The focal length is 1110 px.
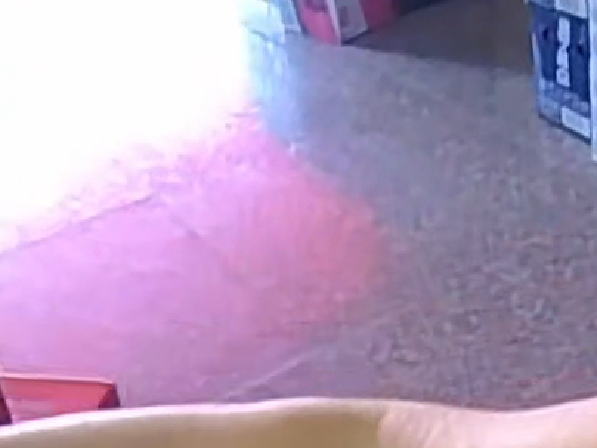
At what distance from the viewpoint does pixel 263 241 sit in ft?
6.818

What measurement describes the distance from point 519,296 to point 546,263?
0.099 m

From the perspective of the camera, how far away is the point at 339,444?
33.2cm

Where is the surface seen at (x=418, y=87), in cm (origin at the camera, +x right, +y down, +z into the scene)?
(29.6, -33.5, 270.6)

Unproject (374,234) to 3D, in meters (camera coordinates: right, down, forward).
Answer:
(0.143, 0.019, 2.075)

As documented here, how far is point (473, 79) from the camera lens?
276.6 centimetres

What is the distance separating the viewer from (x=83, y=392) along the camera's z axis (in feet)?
2.400

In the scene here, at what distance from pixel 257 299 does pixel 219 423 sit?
5.106 ft

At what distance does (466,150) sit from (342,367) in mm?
775

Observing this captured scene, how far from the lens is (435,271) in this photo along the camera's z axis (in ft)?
6.291

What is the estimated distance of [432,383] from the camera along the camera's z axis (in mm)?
1627

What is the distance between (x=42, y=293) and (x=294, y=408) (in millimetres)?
1740

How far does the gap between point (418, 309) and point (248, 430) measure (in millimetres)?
1503

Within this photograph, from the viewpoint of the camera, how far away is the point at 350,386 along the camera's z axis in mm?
1702

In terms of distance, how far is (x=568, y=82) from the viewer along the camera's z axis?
2.225 metres

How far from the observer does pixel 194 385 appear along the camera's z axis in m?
1.755

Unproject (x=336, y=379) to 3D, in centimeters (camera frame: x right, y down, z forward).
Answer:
(5.9, 23.8, 171.2)

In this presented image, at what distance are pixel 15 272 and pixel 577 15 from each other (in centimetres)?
116.8
